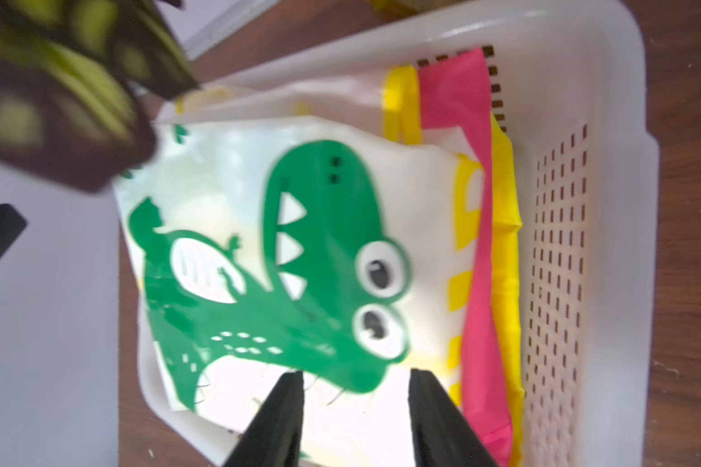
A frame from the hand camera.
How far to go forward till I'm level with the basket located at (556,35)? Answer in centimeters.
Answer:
The basket located at (556,35): 7.5 centimeters.
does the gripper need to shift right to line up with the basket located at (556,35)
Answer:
yes
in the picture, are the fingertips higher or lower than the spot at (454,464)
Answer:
The fingertips are higher in the picture.
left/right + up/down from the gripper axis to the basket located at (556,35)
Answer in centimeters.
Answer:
Shift 8.0 centimeters right and 9.4 centimeters up.
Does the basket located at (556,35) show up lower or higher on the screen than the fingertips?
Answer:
In the photo, the basket located at (556,35) appears higher than the fingertips.
